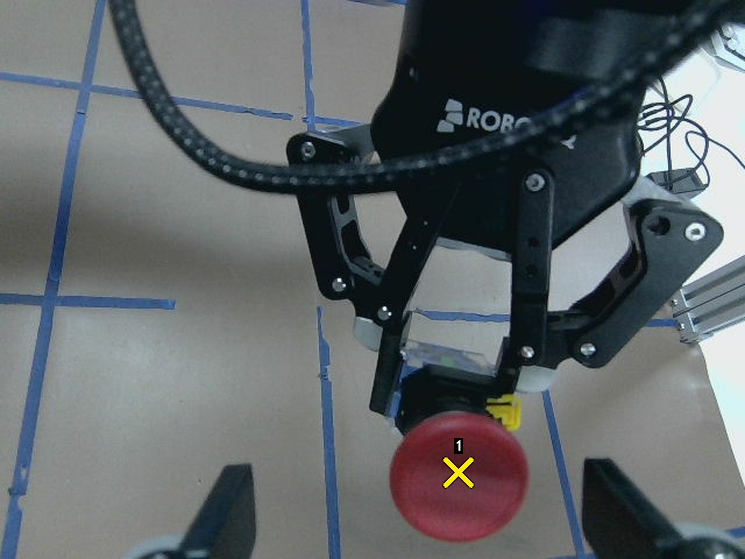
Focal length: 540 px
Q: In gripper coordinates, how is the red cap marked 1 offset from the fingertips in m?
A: It needs 0.012 meters right, 0.005 meters up and 0.008 meters back.
